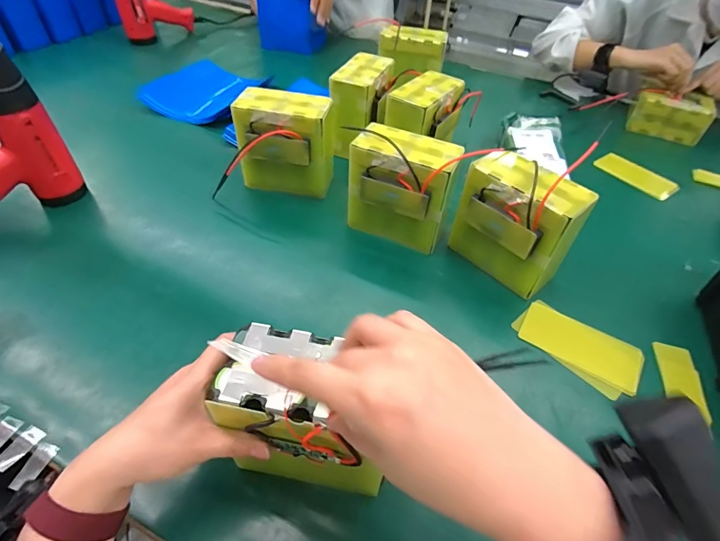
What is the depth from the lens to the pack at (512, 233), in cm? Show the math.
Edge pixels: (543, 168), (483, 272)
Physical span parallel to the image plane: about 15.8 cm
Span in the image = sqrt((543 - 483)^2 + (272 - 168)^2) = 120 px
Focal length: about 400 px
Depth = focal length * physical span / span in the image = 400 * 15.8 / 120 = 52.7 cm
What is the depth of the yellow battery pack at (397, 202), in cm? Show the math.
Edge pixels: (413, 133), (381, 237)
Physical span parallel to the image plane: about 15.8 cm
Span in the image = sqrt((413 - 381)^2 + (237 - 133)^2) = 109 px
Depth = focal length * physical span / span in the image = 400 * 15.8 / 109 = 58.0 cm
